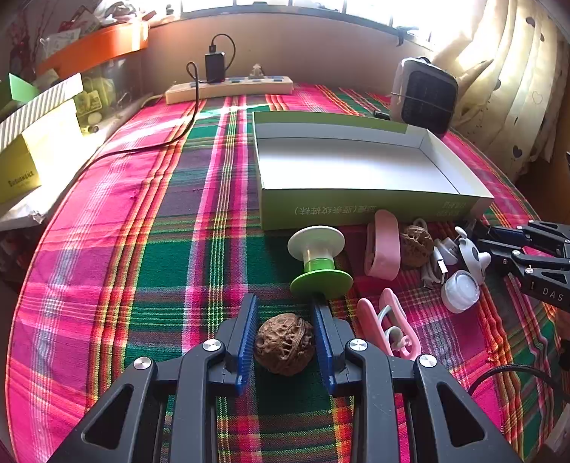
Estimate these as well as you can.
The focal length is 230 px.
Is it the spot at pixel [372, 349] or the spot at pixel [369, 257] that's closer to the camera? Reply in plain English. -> Between the spot at pixel [372, 349] and the spot at pixel [369, 257], the one that comes first in depth is the spot at pixel [372, 349].
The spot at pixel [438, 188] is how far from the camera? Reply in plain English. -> Looking through the camera, the spot at pixel [438, 188] is about 222 millimetres away.
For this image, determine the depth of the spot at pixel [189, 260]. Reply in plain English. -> Seen from the camera, the spot at pixel [189, 260] lies at a depth of 143 millimetres.
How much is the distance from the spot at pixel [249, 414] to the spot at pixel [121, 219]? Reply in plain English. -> The estimated distance from the spot at pixel [121, 219] to the spot at pixel [249, 414] is 175 millimetres.
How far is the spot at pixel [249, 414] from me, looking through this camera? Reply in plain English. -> Seen from the camera, the spot at pixel [249, 414] lies at a depth of 87 millimetres.
